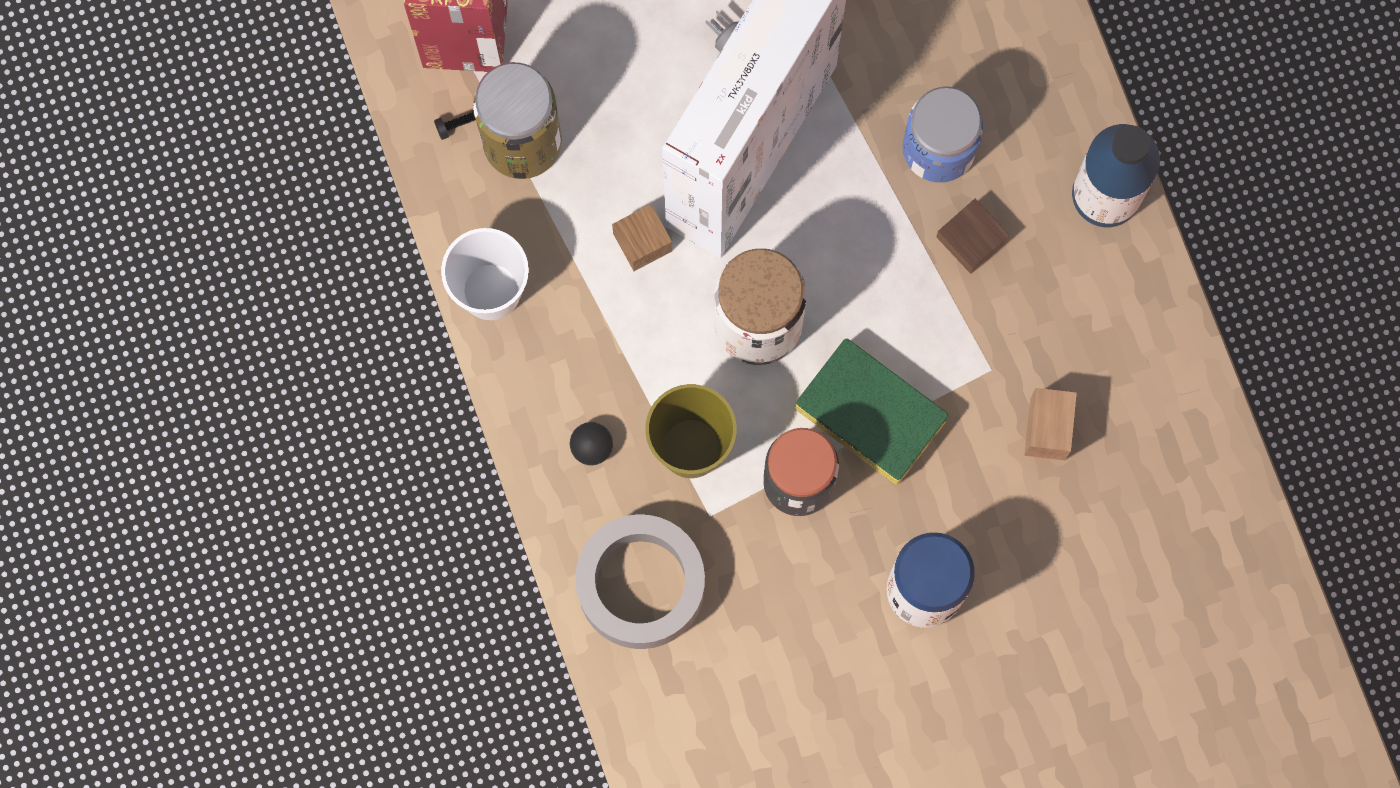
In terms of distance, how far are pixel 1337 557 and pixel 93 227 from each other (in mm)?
1484

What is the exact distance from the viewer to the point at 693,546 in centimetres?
279.7

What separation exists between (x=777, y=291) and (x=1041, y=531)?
0.323 m

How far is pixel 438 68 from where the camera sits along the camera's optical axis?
291.9 centimetres

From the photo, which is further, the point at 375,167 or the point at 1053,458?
the point at 375,167

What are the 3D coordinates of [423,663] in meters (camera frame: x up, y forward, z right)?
(-0.306, 3.771, -0.314)

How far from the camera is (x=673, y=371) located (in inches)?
113.09

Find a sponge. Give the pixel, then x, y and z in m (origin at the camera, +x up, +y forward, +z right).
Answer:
[871, 411], at (-0.015, 2.833, 0.146)

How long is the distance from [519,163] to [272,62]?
1.126 metres

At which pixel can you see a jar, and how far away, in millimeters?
(517, 120), 2765 millimeters

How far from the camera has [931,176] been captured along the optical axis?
288.0 cm

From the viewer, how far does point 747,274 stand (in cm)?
274.7

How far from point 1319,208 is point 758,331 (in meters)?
1.321

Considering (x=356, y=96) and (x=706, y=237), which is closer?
(x=706, y=237)

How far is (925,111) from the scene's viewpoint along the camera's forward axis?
9.237 feet

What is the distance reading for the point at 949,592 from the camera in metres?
2.715

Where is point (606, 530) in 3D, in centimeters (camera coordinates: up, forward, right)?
(-11.5, 280.0, -7.9)

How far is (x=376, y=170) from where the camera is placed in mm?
3874
